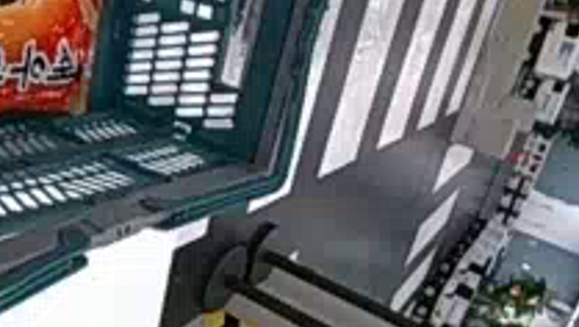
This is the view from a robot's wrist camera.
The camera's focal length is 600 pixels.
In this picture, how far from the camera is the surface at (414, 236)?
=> 5.8 meters.
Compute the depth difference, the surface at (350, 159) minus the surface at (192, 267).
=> 1.1 meters.
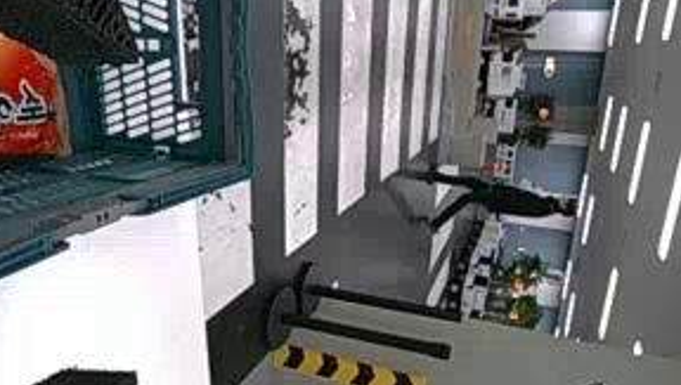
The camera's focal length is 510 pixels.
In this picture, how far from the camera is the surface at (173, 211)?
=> 0.6 meters.
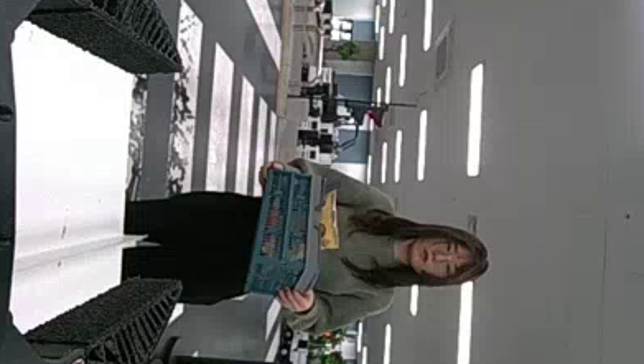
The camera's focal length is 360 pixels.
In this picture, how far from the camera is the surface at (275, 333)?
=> 8.0 meters.
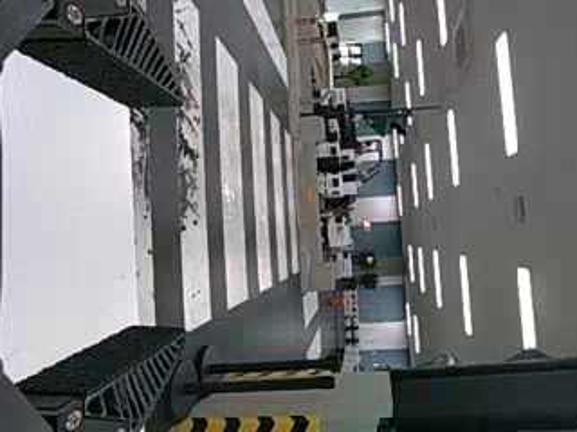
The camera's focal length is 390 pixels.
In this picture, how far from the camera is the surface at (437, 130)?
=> 7.4 meters.
